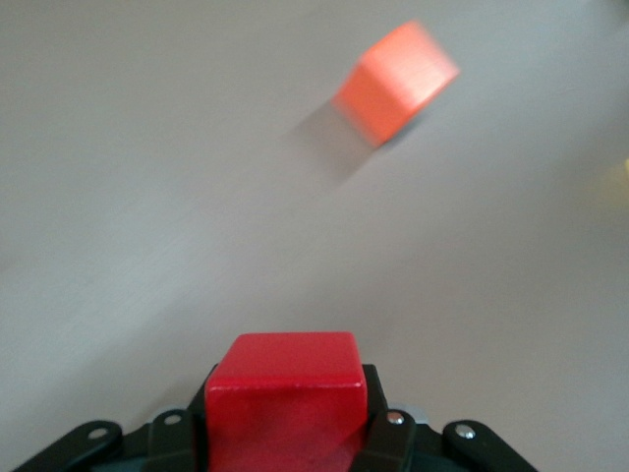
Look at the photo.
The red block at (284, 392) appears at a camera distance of 0.11 metres.
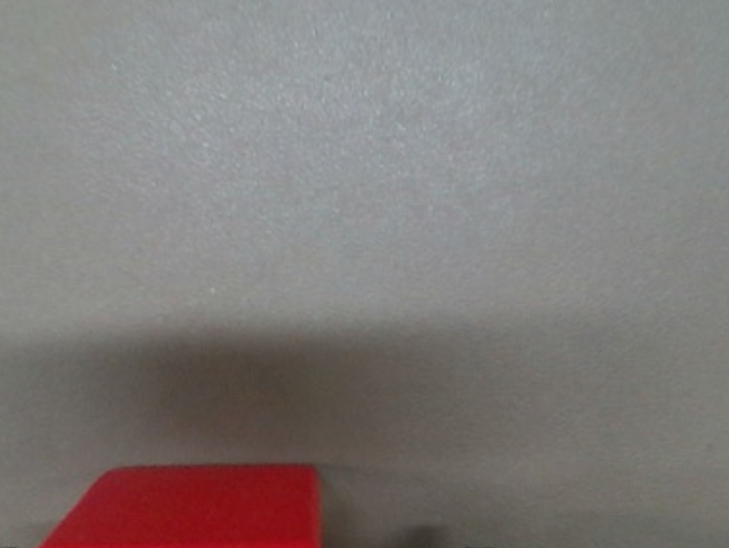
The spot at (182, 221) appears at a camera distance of 0.16 metres.
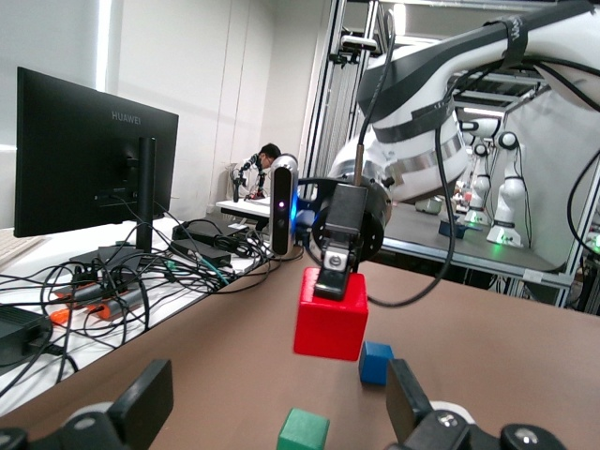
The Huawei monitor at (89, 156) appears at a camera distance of 0.84 metres.
